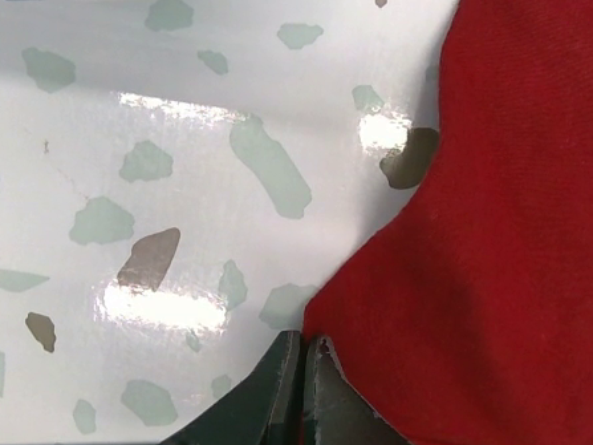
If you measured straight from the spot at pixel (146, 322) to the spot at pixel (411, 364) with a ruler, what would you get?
roughly 7.8 cm
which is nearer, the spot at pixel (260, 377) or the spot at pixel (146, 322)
the spot at pixel (260, 377)
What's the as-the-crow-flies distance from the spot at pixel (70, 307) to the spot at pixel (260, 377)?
roughly 7.3 cm
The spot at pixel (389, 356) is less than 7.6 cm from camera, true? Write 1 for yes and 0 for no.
0
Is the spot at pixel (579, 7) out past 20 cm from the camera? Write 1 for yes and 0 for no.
0
